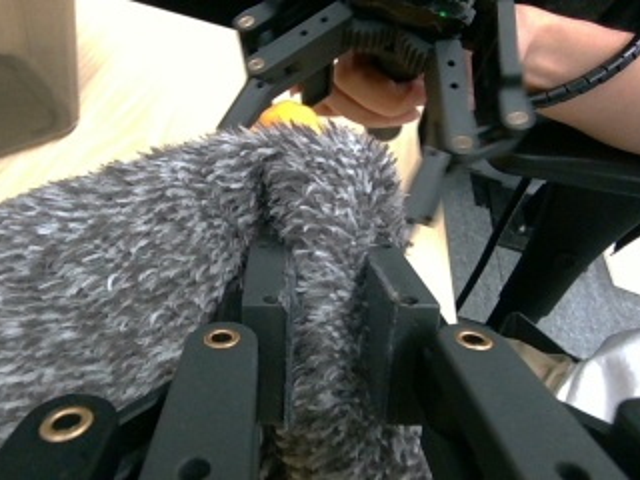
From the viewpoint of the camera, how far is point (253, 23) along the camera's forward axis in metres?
0.172

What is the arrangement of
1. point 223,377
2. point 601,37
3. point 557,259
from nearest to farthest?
1. point 223,377
2. point 601,37
3. point 557,259

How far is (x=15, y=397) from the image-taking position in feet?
0.254

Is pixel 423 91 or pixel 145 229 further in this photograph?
pixel 423 91

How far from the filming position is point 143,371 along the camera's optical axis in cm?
8.6

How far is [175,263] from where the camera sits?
0.090 meters

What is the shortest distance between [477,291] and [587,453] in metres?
1.247

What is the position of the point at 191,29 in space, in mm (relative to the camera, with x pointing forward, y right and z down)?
(429, -131, -214)

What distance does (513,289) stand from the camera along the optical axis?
0.530m

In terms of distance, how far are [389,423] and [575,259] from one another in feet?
1.526

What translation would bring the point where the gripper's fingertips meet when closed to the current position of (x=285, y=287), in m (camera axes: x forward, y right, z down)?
(-0.035, -0.006, 0.001)

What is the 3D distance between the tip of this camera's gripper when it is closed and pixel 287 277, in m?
0.032

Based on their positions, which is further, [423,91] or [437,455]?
[423,91]

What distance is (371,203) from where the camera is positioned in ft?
0.324

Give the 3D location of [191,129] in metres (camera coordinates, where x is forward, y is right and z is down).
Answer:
(0.332, -0.101, -0.087)

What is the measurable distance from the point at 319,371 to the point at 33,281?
0.200 feet

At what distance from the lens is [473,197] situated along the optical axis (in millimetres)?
1517

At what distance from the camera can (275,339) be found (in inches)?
2.93

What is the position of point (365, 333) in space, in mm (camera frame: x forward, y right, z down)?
(89, 9, 19)

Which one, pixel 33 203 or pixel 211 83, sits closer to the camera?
pixel 33 203

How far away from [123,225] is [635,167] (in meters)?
0.407

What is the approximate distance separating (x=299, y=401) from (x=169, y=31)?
0.434m

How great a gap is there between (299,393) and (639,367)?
0.363 metres

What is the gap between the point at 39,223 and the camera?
8.9cm

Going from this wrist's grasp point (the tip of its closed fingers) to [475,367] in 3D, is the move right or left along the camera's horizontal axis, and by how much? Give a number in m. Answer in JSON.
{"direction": "right", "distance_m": 0.023}

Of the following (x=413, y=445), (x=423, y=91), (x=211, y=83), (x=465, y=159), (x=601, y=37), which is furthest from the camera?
(x=211, y=83)

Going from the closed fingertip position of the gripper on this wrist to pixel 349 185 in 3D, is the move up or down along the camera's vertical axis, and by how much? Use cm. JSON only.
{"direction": "up", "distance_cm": 2.0}
